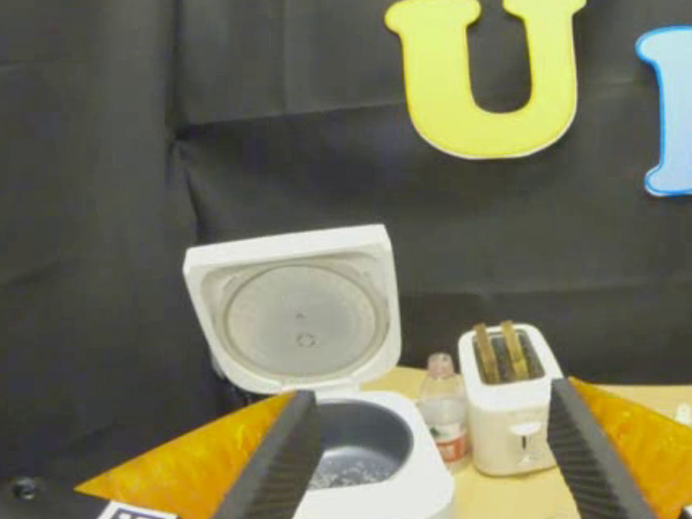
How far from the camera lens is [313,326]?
27.53 inches

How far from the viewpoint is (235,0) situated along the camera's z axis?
3.254 ft

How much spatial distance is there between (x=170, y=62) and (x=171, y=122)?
0.523 feet

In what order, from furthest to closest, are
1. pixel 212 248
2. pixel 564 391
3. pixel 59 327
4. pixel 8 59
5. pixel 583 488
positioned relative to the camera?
pixel 59 327 > pixel 8 59 > pixel 212 248 > pixel 564 391 > pixel 583 488

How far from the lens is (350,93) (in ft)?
3.054

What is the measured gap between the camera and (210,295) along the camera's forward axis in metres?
0.648

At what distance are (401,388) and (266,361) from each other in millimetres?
369

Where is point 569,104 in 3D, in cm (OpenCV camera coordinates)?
(36.4, -28.0, 75.8)

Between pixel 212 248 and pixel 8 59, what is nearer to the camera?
pixel 212 248

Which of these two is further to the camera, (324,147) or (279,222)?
(279,222)

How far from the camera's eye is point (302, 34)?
37.23 inches

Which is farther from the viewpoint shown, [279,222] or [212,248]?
[279,222]

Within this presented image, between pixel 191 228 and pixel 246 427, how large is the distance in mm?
1098

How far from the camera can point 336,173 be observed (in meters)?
1.002

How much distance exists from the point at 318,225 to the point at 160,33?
61.8 centimetres

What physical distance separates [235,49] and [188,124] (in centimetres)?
22.5

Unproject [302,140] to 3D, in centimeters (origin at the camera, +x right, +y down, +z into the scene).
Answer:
(-9.1, -26.5, 100.9)

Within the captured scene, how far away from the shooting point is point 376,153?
952 millimetres

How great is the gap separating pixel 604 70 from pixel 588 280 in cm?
42.4

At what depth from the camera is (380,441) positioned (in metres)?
0.694

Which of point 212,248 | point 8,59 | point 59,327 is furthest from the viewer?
point 59,327

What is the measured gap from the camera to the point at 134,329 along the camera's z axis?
1036 mm

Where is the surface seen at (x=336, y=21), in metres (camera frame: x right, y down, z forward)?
(-0.031, -0.514, 0.906)
